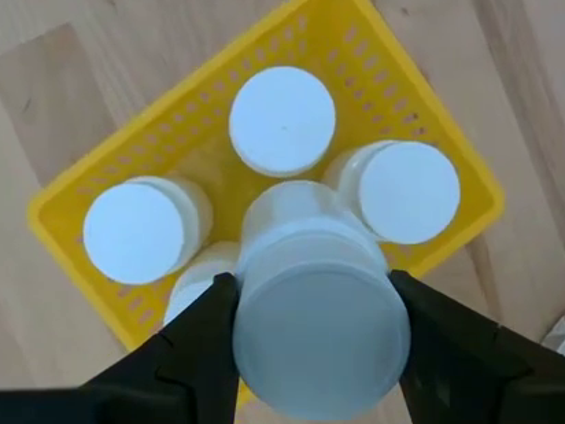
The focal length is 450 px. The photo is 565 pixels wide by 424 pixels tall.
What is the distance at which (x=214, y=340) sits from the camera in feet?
0.240

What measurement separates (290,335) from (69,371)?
0.613 ft

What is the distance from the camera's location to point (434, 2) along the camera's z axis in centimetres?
21.9

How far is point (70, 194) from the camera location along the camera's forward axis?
0.163 m

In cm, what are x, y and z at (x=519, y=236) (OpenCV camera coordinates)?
(12.1, 1.3, 23.0)

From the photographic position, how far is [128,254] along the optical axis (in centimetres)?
14.7

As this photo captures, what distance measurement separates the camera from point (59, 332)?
0.734 feet

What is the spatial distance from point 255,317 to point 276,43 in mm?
126

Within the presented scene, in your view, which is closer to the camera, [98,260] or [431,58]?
[98,260]

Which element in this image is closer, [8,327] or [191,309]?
[191,309]

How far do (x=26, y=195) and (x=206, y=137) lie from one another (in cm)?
9.7

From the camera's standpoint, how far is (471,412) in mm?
67

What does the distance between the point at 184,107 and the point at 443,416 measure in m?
0.141

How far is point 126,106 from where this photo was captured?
0.216m

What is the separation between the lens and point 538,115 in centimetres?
22.6

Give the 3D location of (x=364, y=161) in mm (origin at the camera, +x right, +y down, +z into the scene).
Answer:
(28, -18, 156)

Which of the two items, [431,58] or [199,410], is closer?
[199,410]
